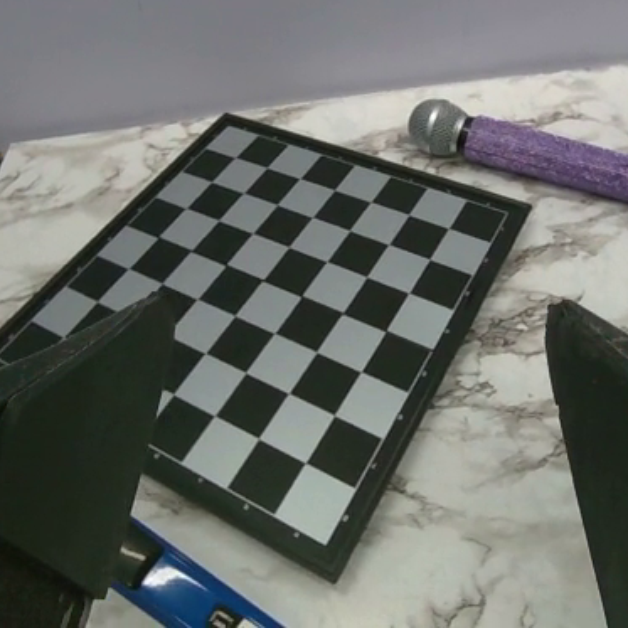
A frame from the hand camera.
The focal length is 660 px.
[request] How far left/right must the TCP travel to sit in line with the chessboard at [322, 273]?
[reply] left 4.1 cm
[request] find the forward offset of the chessboard at [322, 273] from the fingertips along the approach axis
[reply] 22.0 cm
